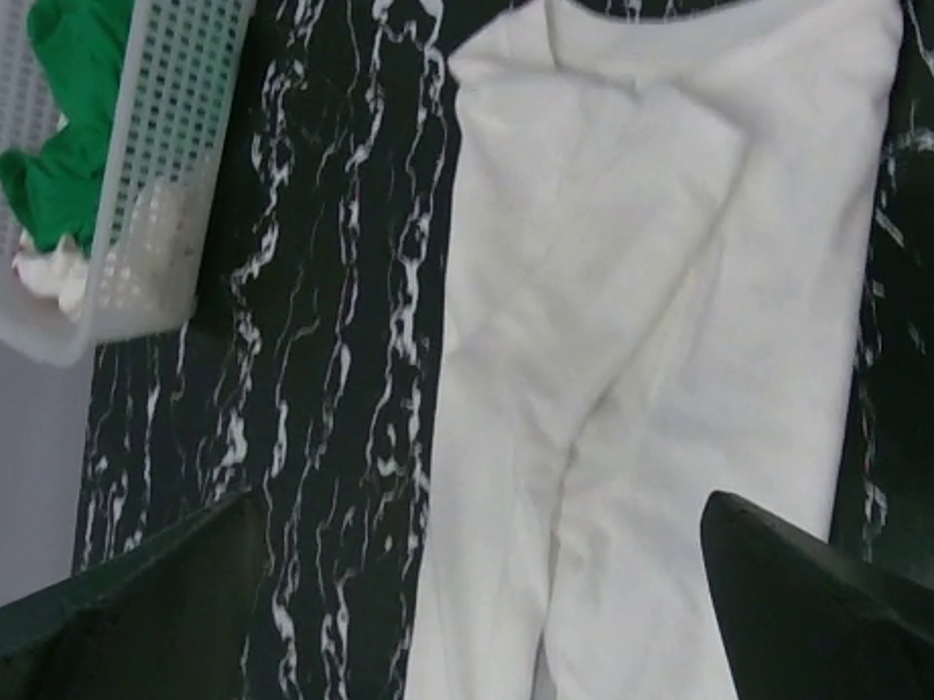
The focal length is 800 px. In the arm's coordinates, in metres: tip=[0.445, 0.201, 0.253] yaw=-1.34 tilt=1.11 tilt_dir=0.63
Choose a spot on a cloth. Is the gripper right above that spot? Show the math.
Cloth: pixel (658, 224)
Going straight down, the gripper lands at: (831, 493)
Gap right in the picture ≈ -0.074 m
Gap up in the picture ≈ 0.132 m
Picture right, in the arm's axes = (cos(yaw), sin(yaw)) = (cos(-1.34), sin(-1.34)) = (0.229, -0.973)
Picture up, in the arm's axes = (-sin(yaw), cos(yaw)) = (0.973, 0.229)
Move = gap right * picture right + gap up * picture up = -0.074 * (0.229, -0.973) + 0.132 * (0.973, 0.229) = (0.111, 0.102) m
Target = tip + move = (0.445, 0.201) + (0.111, 0.102) = (0.556, 0.303) m
Distance to move = sqrt(0.111^2 + 0.102^2) = 0.151 m
Lined up (within 0.02 m)? 0.151 >= 0.02, so no
